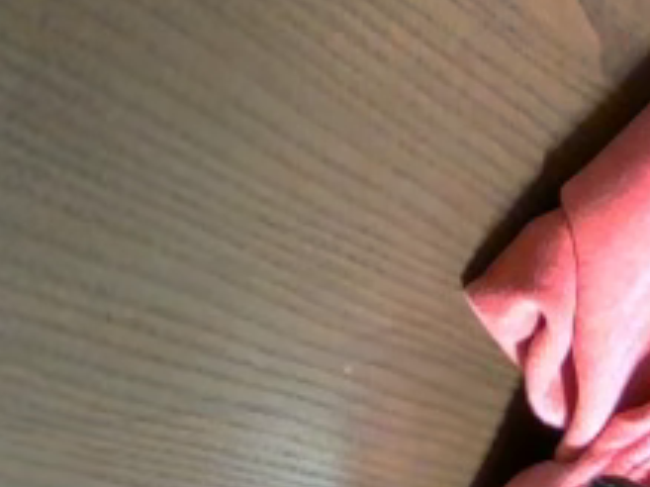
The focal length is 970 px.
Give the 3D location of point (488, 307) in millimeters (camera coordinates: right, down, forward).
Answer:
(36, 14, 235)

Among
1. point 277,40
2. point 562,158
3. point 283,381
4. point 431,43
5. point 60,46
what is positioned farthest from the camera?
point 562,158

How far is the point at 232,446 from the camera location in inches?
8.36

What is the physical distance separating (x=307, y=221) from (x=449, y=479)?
115mm

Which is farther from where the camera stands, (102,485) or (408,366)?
(408,366)

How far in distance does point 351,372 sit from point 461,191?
0.154ft

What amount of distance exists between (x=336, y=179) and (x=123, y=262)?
0.047 m

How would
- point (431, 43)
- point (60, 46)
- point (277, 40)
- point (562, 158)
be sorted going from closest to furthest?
point (60, 46)
point (277, 40)
point (431, 43)
point (562, 158)

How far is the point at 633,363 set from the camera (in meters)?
0.251

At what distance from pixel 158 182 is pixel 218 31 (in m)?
0.028

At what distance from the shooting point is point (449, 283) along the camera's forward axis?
23.1cm

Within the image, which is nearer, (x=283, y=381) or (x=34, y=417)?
(x=34, y=417)

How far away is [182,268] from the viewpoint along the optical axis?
0.579ft

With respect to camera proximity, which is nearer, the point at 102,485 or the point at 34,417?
the point at 34,417

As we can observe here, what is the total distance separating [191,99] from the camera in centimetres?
15.9

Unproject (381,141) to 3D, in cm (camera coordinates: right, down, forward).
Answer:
(1.0, -2.0, 19.3)

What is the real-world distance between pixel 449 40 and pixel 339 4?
0.098 ft

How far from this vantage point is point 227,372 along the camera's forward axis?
0.652ft

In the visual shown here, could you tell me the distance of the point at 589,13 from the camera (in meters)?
0.213

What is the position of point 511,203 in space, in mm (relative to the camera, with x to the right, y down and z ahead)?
(40, -9, 230)

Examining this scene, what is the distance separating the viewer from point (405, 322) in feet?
0.746

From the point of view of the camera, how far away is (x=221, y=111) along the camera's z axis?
164 mm

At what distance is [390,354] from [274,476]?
0.126 feet
